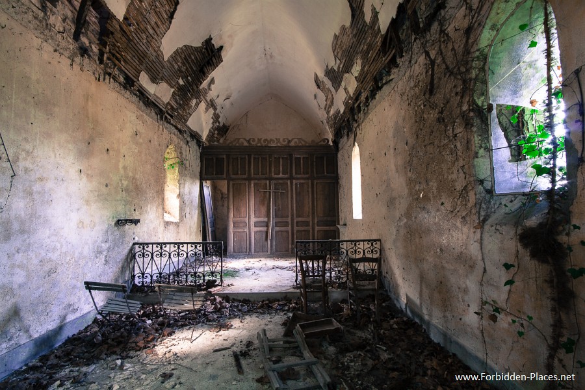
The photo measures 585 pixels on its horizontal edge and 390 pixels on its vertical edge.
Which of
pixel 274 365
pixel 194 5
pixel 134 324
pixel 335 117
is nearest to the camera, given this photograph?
pixel 274 365

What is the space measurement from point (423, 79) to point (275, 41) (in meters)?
5.35

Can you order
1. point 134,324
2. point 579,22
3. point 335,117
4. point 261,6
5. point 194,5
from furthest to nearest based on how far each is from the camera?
point 335,117 > point 261,6 > point 194,5 > point 134,324 > point 579,22

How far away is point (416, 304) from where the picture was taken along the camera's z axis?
13.6ft

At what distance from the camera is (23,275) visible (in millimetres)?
3322

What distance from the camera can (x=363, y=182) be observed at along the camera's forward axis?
6.82 m

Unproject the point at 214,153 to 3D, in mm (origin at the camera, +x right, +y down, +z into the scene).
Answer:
(-2738, -1478, 10477)

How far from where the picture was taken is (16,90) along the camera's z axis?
327cm

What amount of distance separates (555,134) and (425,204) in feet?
5.88

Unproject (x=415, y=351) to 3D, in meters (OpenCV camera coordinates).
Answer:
(1.41, 1.81, 3.42)

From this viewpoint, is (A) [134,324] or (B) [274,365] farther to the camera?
(A) [134,324]

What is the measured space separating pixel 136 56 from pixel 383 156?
474cm

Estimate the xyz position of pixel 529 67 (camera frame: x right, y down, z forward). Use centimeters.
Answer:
(216, -116, 271)

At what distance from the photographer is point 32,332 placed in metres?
3.42

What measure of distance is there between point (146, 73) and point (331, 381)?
606 centimetres

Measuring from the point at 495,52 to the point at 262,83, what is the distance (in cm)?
848

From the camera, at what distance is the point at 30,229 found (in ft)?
11.2

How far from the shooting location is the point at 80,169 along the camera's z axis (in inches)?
169

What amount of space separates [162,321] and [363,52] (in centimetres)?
553

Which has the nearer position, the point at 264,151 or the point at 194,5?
the point at 194,5

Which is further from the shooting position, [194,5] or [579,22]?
[194,5]

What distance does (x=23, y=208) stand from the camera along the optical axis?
3.31 meters

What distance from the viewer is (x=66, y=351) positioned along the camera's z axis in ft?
11.8
